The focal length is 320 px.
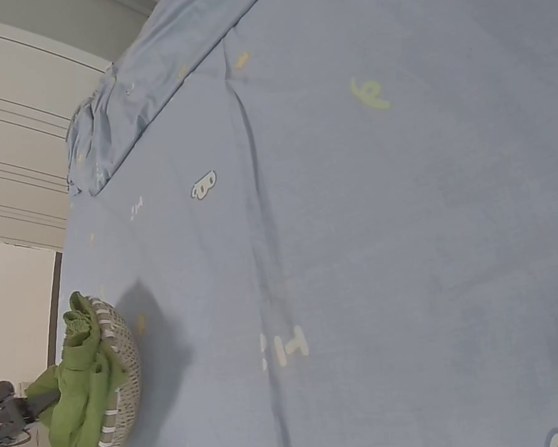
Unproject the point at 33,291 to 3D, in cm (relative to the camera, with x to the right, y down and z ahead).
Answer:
(-247.1, 57.4, 262.3)

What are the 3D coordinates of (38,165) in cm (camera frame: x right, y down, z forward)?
(-113.9, -35.3, 133.5)

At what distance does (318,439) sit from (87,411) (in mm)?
297

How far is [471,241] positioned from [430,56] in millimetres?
157

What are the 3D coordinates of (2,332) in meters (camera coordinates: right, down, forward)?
(-2.641, 0.908, 2.247)

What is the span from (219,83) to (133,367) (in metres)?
0.43

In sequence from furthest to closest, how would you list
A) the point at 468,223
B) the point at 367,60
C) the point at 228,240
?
the point at 228,240 > the point at 367,60 > the point at 468,223

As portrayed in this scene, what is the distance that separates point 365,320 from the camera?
0.749ft

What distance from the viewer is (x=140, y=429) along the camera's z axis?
1.234 ft

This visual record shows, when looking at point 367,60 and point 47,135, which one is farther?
point 47,135

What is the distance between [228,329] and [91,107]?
935 millimetres

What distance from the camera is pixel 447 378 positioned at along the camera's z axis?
0.18 m

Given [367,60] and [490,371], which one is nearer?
[490,371]

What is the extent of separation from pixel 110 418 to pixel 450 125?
1.516 ft

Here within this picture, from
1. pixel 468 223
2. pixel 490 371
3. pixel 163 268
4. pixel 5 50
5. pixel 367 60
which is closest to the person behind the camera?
pixel 490 371

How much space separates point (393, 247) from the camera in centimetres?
23.4

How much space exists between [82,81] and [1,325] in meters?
2.70

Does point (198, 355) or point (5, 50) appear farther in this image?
point (5, 50)

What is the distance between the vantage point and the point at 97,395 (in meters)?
0.31

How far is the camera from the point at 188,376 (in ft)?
1.11

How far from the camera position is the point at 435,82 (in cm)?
24.9

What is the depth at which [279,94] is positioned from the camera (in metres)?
0.38

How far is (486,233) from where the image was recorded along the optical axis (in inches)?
7.65
